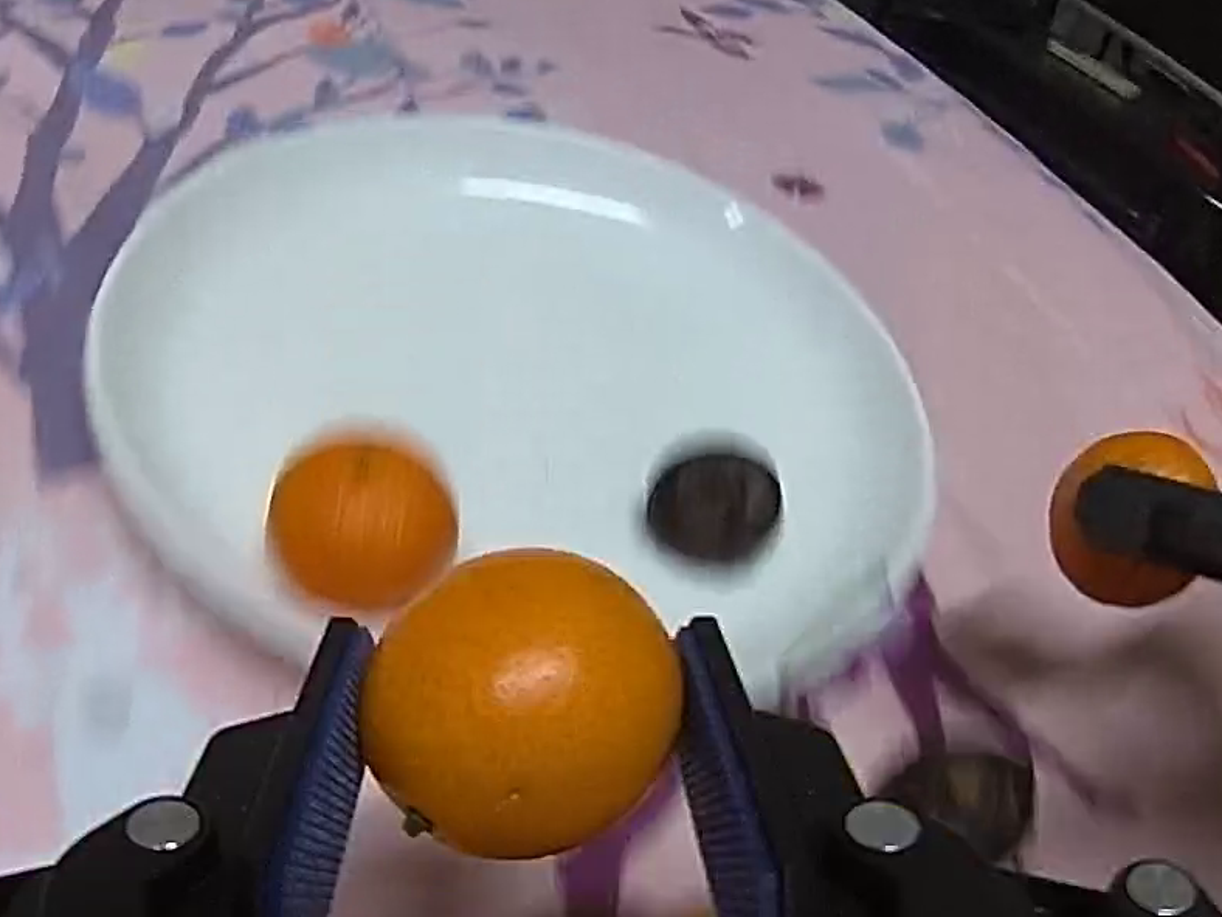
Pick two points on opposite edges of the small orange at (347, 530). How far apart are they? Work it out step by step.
Actual span ≈ 4.3 cm
Edge pixels: (279, 570), (440, 476)
Apparent span = sqrt((440 - 279)^2 + (570 - 476)^2) = 186 px
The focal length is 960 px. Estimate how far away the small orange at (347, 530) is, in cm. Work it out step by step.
Distance from the camera = focal length * actual span / apparent span = 960 * 4.3 / 186 = 22.2 cm
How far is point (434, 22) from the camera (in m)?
0.514
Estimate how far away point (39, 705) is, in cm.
19.9
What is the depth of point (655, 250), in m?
0.365
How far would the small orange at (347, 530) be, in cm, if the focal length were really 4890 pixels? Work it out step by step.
Distance from the camera = focal length * actual span / apparent span = 4890 * 4.3 / 186 = 113.0 cm
